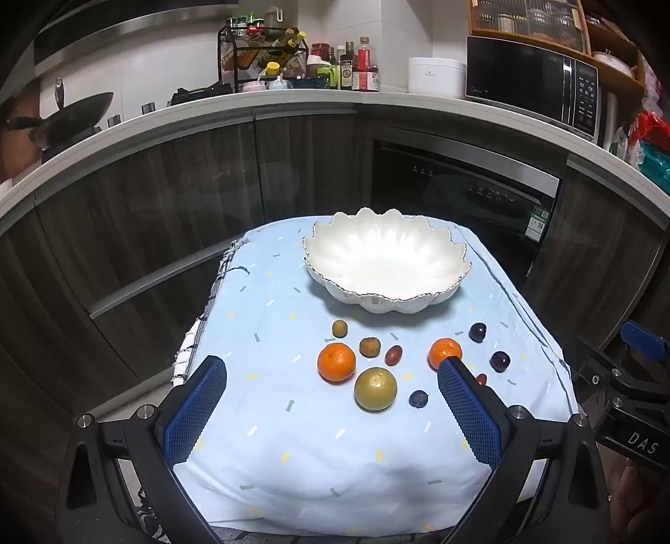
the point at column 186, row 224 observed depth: 56.8 cm
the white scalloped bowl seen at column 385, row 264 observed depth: 48.0 cm
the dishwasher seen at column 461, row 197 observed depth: 61.4 cm
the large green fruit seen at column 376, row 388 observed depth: 24.8 cm
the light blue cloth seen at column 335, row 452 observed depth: 22.7 cm
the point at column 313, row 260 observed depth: 43.2 cm
